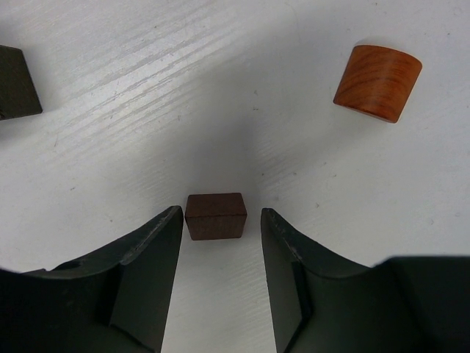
If this photo were mirrored left-to-right, would the grey-brown block at 18,97 appear on the left or right of the maroon block at 216,216? Answer: right
To list the maroon block at 216,216 after the grey-brown block at 18,97 when naming things across the image from one edge to the other, which edge, right or left, do you begin at? Answer: left
